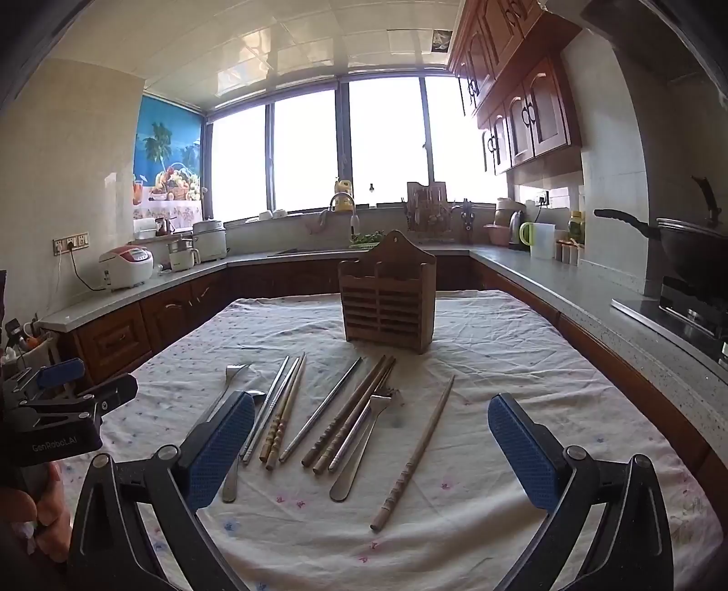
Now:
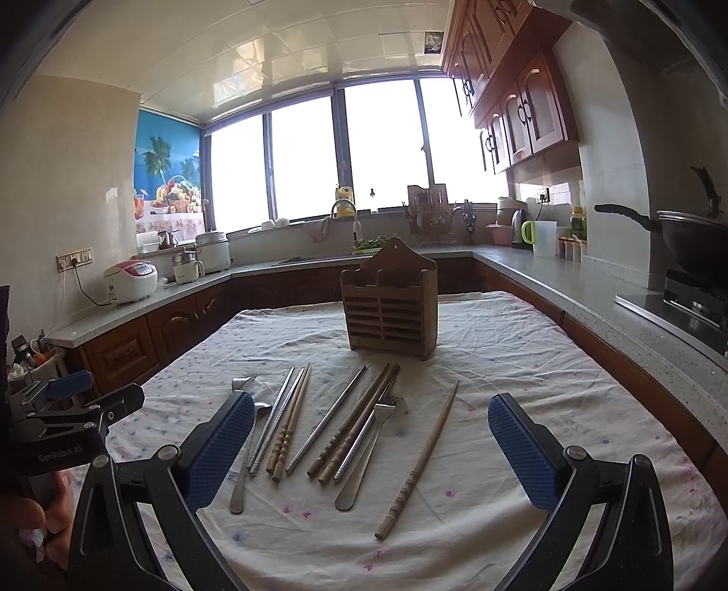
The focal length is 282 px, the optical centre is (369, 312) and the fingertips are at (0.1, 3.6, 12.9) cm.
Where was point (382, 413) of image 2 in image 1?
[378, 404]
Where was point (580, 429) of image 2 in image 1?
[575, 427]
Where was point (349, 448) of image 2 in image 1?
[344, 438]
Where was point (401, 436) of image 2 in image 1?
[397, 427]
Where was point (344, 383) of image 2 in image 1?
[339, 373]
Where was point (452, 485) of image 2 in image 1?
[448, 478]
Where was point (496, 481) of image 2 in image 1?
[492, 475]
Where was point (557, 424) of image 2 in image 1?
[552, 421]
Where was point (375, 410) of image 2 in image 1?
[370, 401]
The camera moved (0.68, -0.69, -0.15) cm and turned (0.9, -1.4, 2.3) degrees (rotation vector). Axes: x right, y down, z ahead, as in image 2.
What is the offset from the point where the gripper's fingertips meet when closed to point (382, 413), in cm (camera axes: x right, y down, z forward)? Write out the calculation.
Same point in image 1: (378, 404)
Lens distortion: small
Corrected for the turn = (378, 404) rotated by (-0.9, 1.4, -2.3) degrees = (389, 408)
Parallax in x = 389 - 382 = 7 px, too small to triangulate
Depth by eye ≈ 30.9 cm
Right of the camera ≈ 1.5 cm
Down from the camera ≈ 11.6 cm
From the fingertips = (right, down, depth) - fingertips = (1.5, 11.6, 30.9) - (0.1, 3.6, 12.9) = (1.4, 8.0, 18.0) cm
Would the fingertips close on that exact spot? no
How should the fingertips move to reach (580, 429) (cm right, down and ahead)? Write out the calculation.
Same point in image 1: (575, 427)
Lens distortion: too large to triangulate
Depth by eye ≈ 21.3 cm
Right of the camera ≈ 22.1 cm
Down from the camera ≈ 12.3 cm
From the fingertips = (right, down, depth) - fingertips = (22.1, 12.3, 21.3) - (0.1, 3.6, 12.9) = (22.0, 8.7, 8.4) cm
Would the fingertips close on that exact spot? no
